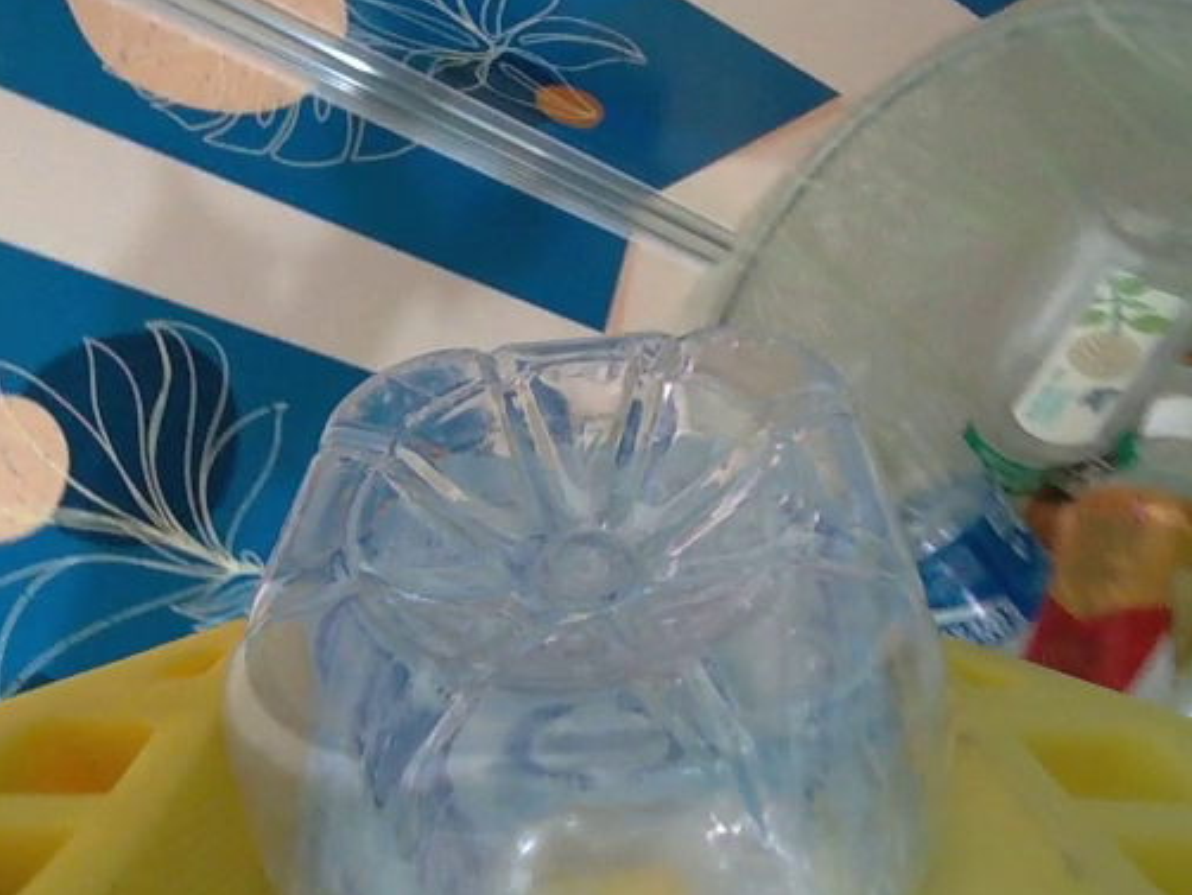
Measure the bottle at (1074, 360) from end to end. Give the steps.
Real span: about 12.7 cm
Endpoints: (993, 472), (1184, 211)
Span in the image = sqrt((1184 - 993)^2 + (472 - 211)^2) = 323 px
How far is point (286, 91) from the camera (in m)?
0.78
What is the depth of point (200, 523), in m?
0.70
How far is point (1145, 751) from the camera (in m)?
0.07
